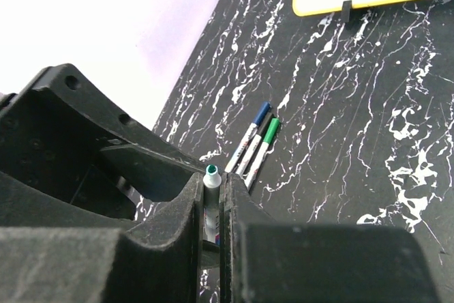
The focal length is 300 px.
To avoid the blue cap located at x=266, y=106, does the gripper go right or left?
Left.
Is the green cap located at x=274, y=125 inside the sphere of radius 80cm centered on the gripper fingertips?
Yep.
